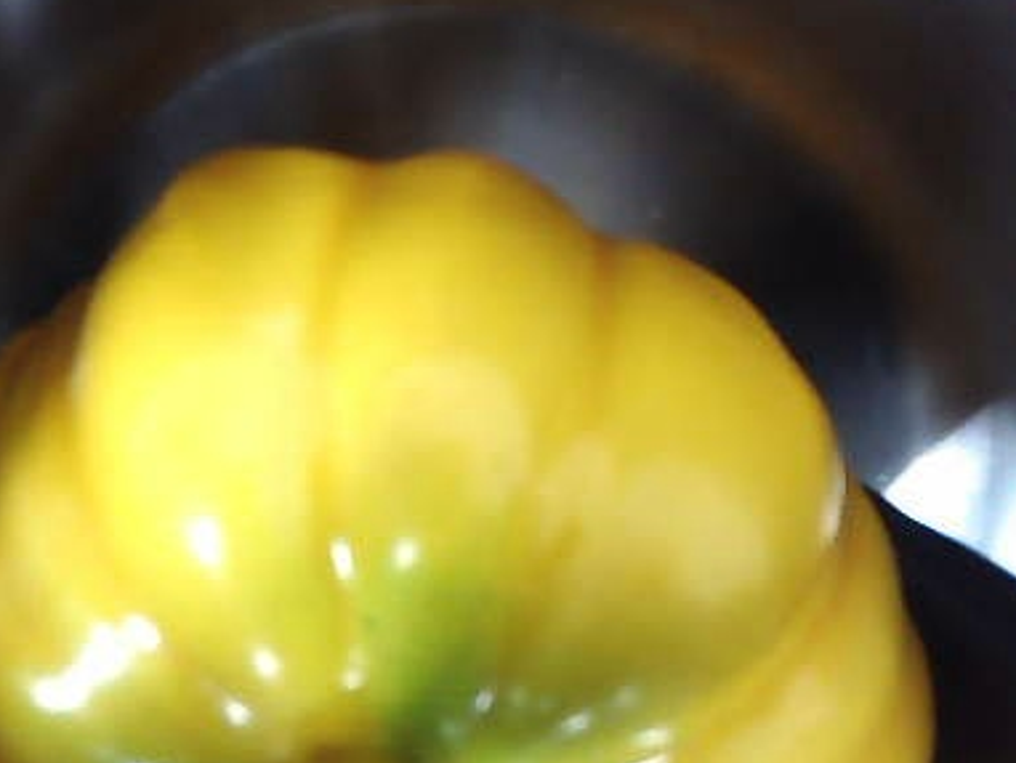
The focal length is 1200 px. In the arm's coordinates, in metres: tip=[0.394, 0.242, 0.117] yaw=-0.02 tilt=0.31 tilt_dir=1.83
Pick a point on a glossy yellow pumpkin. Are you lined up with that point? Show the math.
Glossy yellow pumpkin: pixel (410, 511)
Where the gripper would land: (400, 502)
Error right in the image ≈ 0.004 m
Error up in the image ≈ 0.016 m
Image right, in the arm's axes = (cos(yaw), sin(yaw)) = (cos(-0.02), sin(-0.02)) = (1.000, -0.020)
Image up, in the arm's axes = (-sin(yaw), cos(yaw)) = (0.020, 1.000)
Move = error right × image right + error up × image up = 0.004 × (1.000, -0.020) + 0.016 × (0.020, 1.000) = (0.004, 0.016) m
Goal = tip + move = (0.394, 0.242) + (0.004, 0.016) = (0.398, 0.258) m
Distance to move = √(0.004² + 0.016²) = 0.016 m
Lined up (within 0.02 m)? 0.016 < 0.02, so yes
